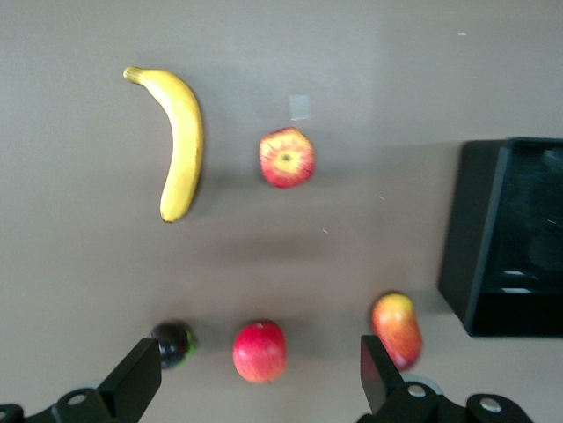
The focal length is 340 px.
Distance of point <441, 278> from the lens? (Unit: metres)
Answer:
About 0.489 m
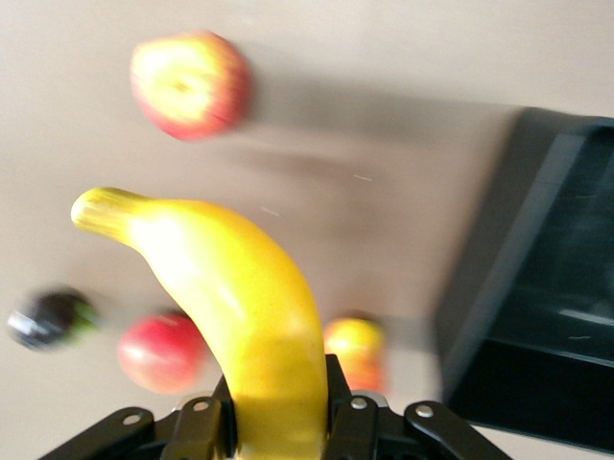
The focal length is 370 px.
Distance of point <41, 202> from the lens? (Unit: metres)
Answer:
About 0.364 m
